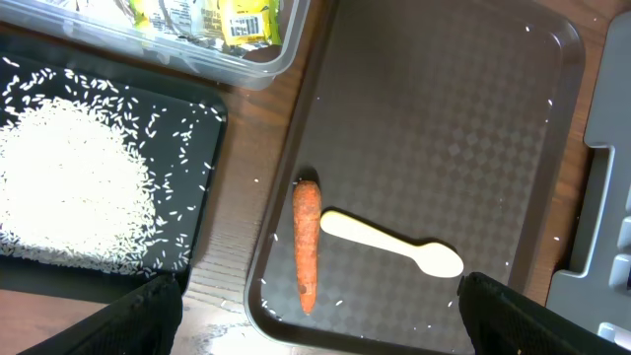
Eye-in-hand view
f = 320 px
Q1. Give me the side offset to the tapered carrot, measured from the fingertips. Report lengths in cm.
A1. Close to 0.9 centimetres to the left.

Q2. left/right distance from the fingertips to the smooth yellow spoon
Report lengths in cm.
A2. Should be 7.5 centimetres to the right.

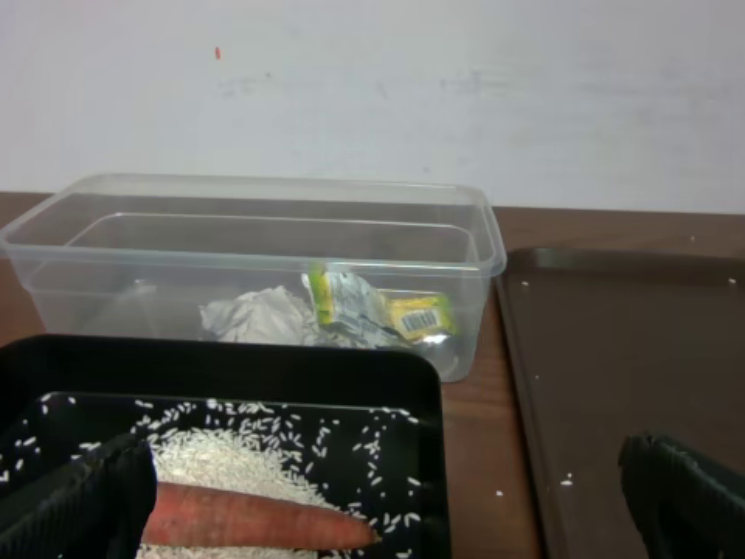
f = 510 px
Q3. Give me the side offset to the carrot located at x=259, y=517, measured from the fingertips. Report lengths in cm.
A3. Close to 5.8 centimetres to the left.

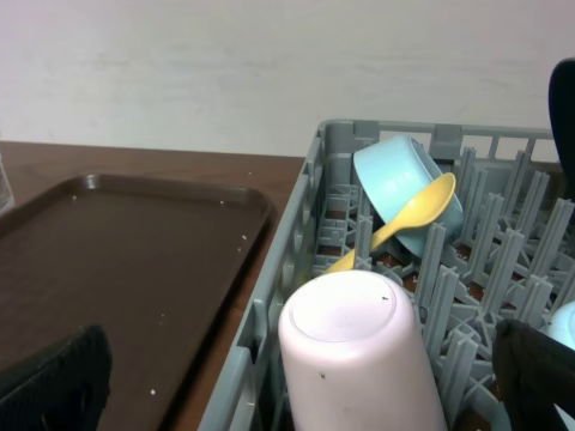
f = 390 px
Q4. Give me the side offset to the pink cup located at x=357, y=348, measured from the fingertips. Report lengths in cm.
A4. Close to 2.3 centimetres to the right.

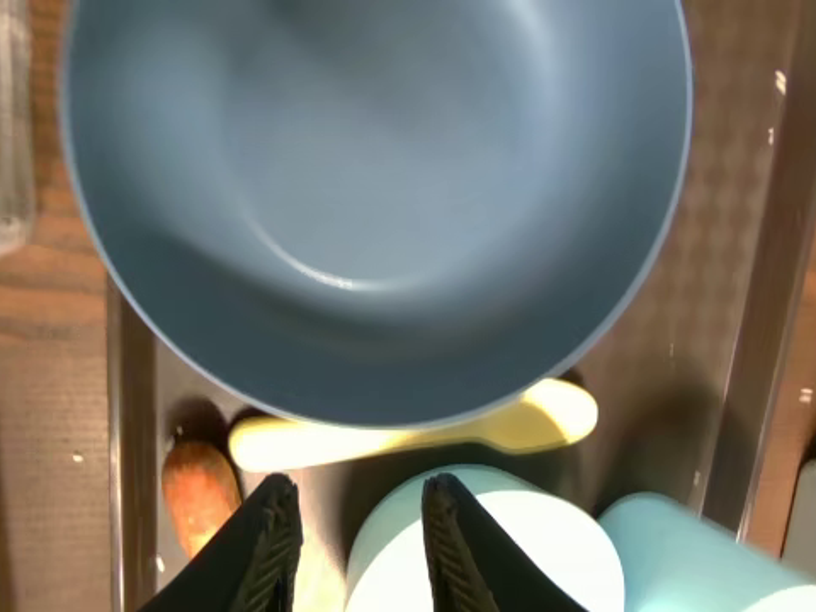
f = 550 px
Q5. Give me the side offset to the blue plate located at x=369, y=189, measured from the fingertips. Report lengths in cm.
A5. Close to 0.6 centimetres to the right.

